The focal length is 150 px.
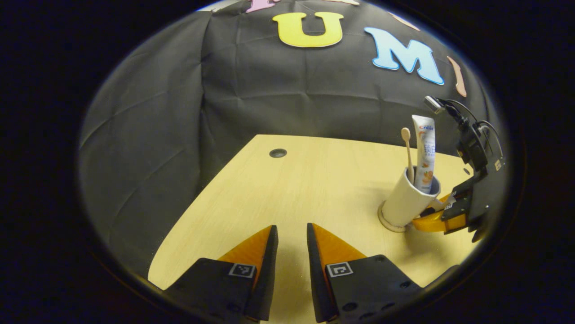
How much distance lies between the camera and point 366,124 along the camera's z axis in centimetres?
57.2

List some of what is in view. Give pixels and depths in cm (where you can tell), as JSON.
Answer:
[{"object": "bench", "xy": [314, 180], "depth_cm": 39.4}, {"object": "cup", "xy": [406, 202]}, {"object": "coaster", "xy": [387, 223]}]

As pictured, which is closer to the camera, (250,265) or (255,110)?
(250,265)

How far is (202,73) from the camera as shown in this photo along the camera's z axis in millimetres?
580

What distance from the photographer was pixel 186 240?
9.25 inches

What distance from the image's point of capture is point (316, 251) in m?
0.089

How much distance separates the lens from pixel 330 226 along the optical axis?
266 mm

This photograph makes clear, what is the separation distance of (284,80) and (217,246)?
0.714 m

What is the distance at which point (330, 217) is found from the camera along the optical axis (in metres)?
0.285

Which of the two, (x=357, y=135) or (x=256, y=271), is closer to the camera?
(x=256, y=271)

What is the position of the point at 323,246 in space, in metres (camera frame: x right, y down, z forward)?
(0.028, 0.075, 0.095)

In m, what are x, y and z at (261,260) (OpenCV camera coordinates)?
(-0.019, 0.076, 0.079)

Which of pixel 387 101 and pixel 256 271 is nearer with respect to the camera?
pixel 256 271

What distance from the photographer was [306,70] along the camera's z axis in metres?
0.493

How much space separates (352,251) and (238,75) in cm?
82.0

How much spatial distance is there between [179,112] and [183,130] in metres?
0.129

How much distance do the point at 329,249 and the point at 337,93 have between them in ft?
2.079

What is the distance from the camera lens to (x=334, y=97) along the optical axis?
0.541 meters
